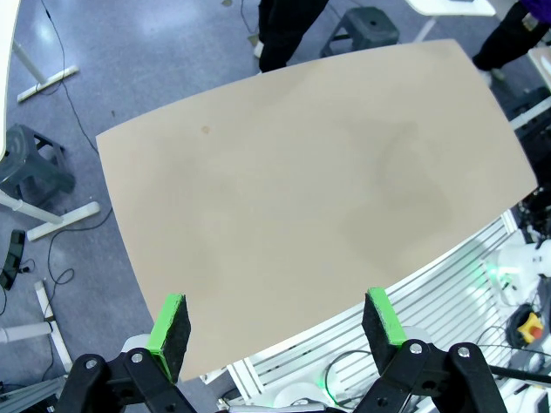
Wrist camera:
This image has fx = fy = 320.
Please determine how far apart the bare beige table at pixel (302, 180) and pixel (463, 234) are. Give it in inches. Around 17.7 in.
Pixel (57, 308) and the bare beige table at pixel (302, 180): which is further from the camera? Looks like pixel (57, 308).
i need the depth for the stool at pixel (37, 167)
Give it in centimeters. Roughly 118.7 cm from the viewpoint.
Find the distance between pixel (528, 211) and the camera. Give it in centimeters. Estimated at 171.7 cm.
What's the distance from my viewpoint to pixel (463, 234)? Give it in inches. Approximately 28.5 in.
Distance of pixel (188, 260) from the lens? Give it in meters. The camera is 0.636 m from pixel (188, 260).
